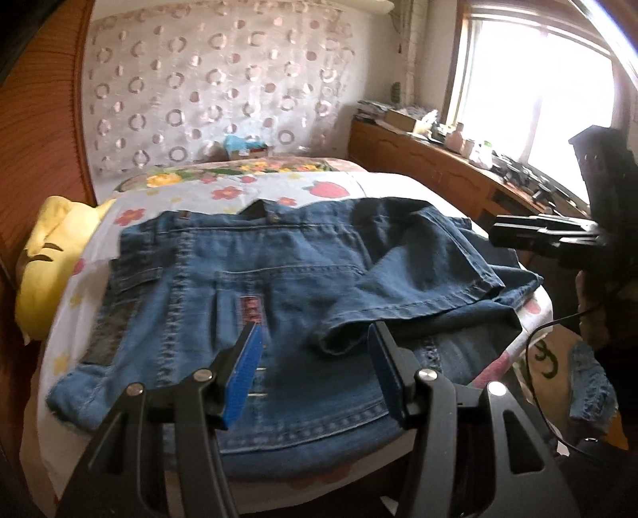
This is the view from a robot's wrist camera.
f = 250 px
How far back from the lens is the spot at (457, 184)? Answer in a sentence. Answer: The distance between the camera and the spot at (457, 184) comes out to 1.266 meters.
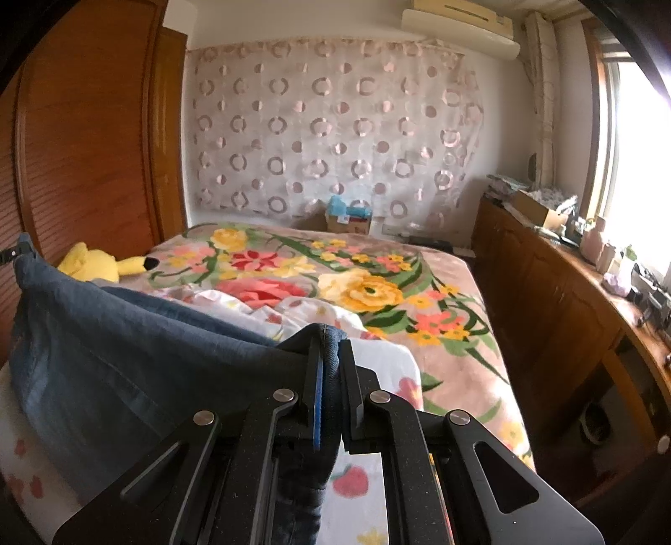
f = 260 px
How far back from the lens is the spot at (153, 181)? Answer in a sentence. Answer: The distance between the camera and the spot at (153, 181) comes out to 1.000 meters.
